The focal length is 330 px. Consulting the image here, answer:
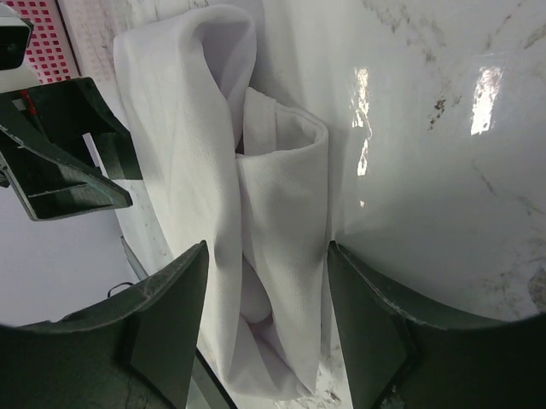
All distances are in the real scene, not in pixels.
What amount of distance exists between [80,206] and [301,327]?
8.44 inches

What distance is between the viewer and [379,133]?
0.112 metres

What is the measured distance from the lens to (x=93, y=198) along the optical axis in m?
0.272

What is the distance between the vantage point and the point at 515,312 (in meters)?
0.094

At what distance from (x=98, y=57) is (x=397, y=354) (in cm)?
47.6

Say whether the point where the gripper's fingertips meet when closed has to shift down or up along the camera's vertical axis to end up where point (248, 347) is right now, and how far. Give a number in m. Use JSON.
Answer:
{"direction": "down", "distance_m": 0.056}

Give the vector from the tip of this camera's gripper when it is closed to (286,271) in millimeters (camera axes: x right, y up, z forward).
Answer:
(9, -9, 2)

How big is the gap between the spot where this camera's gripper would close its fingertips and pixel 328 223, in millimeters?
30

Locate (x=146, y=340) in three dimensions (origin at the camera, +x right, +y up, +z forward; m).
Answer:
(-0.029, -0.031, 0.077)

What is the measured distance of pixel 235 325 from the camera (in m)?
0.160

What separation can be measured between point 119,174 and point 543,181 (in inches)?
13.29

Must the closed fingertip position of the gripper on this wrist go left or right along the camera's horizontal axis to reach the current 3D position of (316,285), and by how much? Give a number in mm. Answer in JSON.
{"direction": "right", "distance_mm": 23}

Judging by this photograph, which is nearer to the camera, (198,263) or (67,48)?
(198,263)

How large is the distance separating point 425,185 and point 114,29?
0.334 m

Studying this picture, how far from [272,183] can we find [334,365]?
0.392ft

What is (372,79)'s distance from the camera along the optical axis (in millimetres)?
107

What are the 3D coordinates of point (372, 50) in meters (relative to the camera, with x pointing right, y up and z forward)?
(0.031, 0.048, 0.103)

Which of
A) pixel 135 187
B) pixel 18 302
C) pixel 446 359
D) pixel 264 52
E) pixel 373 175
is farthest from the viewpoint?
pixel 18 302

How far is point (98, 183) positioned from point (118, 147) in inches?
2.82

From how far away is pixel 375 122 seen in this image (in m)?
0.111

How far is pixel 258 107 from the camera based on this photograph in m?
0.140

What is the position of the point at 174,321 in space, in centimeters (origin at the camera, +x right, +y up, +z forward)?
(-2.9, -3.4, 9.8)

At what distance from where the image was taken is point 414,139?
0.102m

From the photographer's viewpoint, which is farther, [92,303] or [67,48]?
[92,303]

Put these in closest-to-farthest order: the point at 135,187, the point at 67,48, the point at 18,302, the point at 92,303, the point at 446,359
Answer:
1. the point at 446,359
2. the point at 135,187
3. the point at 67,48
4. the point at 18,302
5. the point at 92,303

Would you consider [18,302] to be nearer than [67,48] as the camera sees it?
No

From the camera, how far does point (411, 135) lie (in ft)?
0.335
